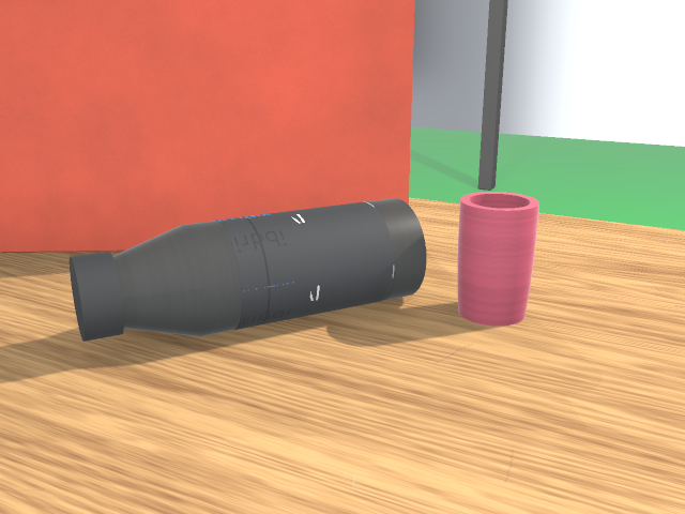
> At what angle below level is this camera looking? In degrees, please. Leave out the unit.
19
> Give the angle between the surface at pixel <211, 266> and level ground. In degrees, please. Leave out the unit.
59
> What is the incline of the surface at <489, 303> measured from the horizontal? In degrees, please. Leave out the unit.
86
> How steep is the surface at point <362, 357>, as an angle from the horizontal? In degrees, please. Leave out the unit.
0
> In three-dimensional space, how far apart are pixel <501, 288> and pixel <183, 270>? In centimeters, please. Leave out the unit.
11.8
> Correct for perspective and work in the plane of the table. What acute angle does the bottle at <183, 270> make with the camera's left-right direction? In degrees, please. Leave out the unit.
27
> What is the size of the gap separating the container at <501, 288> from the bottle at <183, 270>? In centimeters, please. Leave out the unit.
1.2
